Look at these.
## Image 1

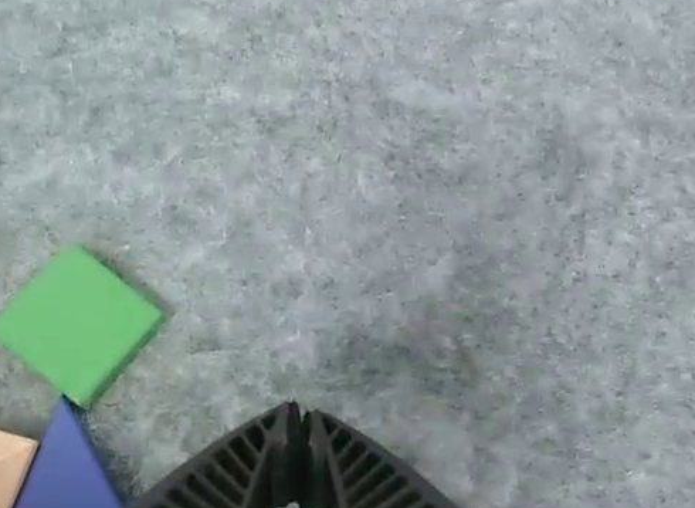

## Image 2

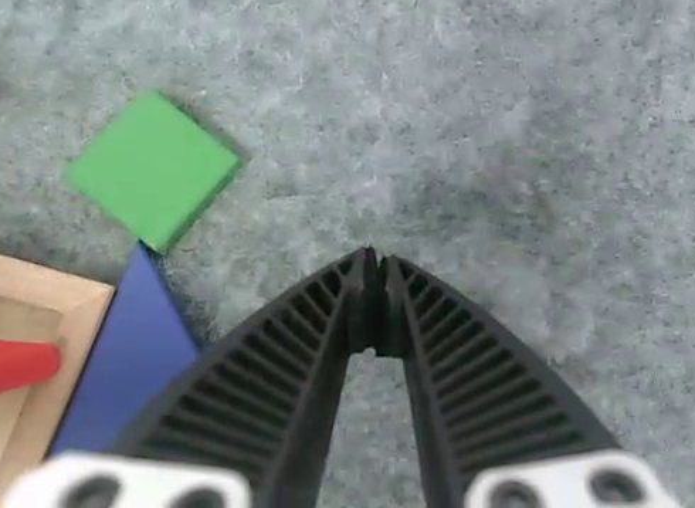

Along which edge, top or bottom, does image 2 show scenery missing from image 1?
bottom

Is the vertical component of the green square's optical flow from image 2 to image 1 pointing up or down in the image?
down

